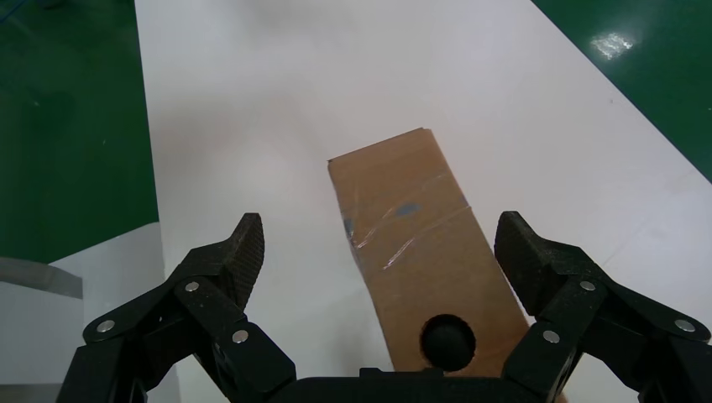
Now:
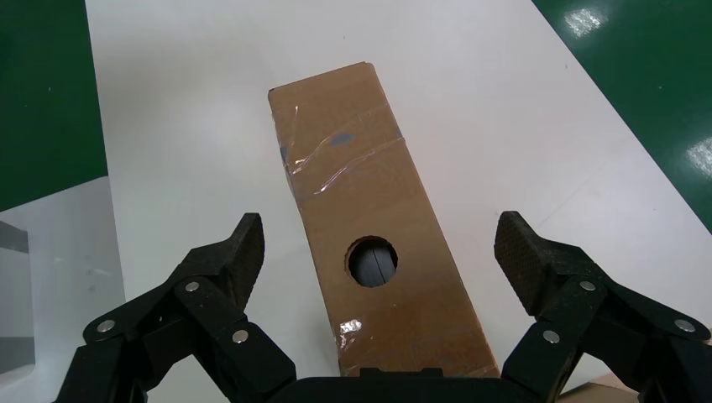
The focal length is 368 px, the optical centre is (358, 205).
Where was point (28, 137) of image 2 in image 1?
[85, 187]
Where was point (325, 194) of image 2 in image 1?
[393, 269]
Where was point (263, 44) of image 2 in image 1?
[304, 97]
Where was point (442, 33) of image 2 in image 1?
[479, 76]
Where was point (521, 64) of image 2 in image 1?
[564, 102]
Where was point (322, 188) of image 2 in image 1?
[389, 262]
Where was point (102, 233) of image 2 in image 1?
[149, 279]
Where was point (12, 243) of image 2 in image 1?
[67, 290]
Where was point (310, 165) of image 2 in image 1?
[375, 238]
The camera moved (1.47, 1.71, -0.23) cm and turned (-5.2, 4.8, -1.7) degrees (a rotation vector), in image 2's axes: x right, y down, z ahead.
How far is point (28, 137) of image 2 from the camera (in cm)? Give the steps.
Same point in image 1: (85, 187)
Lens distortion: small
Without the rotation = (85, 187) rotated by (5.2, -4.8, 1.7) degrees = (32, 142)
Shift in y = 142 - 137 = 5 px, too small to triangulate
Depth by eye: about 124.8 cm
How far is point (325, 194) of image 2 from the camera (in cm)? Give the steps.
Same point in image 1: (393, 269)
Lens distortion: small
Without the rotation = (393, 269) rotated by (5.2, -4.8, 1.7) degrees = (360, 235)
Shift in y = 235 - 194 = 41 px
Pixels from centre = 235 - 205 = 30 px
Depth = (focal length * move down - pixels from centre * move ahead) / shift = (368 * 1.71 - 30 * (-0.23)) / 41 = (629.28 - (-6.9)) / 41 = 636.18 / 41 = 15.5 cm
